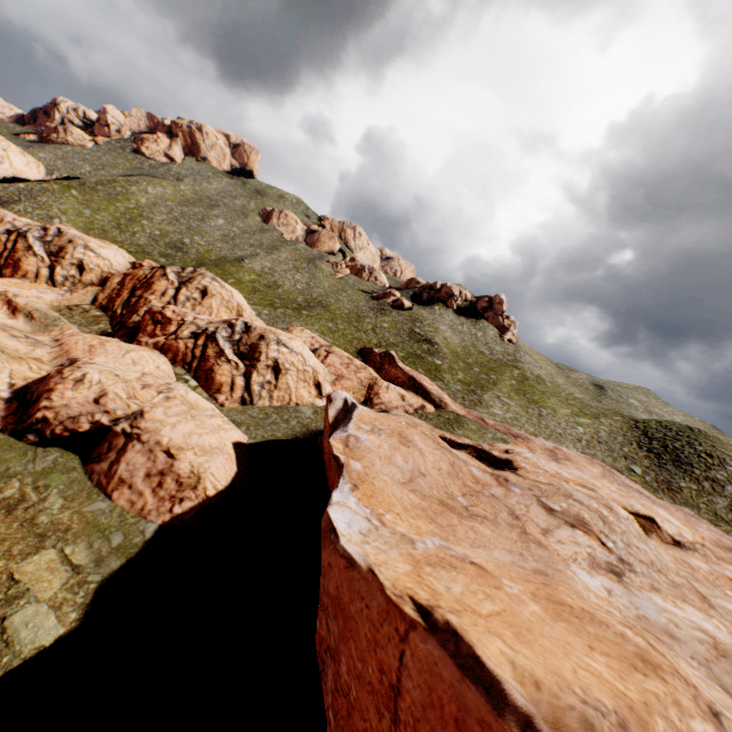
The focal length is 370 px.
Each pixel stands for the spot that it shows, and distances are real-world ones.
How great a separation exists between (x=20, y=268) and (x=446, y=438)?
50513 mm

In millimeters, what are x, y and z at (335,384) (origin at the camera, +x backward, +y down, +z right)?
(-38625, 1992, -3199)

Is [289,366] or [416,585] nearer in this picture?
[416,585]

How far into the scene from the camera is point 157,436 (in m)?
21.8

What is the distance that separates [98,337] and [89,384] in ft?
36.7

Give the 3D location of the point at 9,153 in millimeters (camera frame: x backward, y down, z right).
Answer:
(-65500, -37970, -63760)

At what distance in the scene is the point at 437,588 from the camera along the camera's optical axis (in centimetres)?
967

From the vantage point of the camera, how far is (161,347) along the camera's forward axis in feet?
109

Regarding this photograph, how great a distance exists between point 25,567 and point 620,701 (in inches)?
827

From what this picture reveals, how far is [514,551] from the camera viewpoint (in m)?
14.4

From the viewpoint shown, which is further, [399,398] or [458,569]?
[399,398]

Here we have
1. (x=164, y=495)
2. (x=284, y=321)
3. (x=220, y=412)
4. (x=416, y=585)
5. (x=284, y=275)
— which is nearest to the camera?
(x=416, y=585)

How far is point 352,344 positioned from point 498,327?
38.9 m

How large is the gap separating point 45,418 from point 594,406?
213ft

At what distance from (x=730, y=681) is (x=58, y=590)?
79.1ft

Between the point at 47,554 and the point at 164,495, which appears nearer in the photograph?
the point at 47,554

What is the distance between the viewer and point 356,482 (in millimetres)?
15102

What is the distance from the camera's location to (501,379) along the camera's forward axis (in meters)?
55.9

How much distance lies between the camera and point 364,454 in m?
19.2

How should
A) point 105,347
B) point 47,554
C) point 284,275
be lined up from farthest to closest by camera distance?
1. point 284,275
2. point 105,347
3. point 47,554

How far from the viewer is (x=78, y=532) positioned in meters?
17.4

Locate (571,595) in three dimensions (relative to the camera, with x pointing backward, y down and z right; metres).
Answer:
(-11.46, 7.18, 6.43)

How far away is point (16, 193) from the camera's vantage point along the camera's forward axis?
60.7 meters
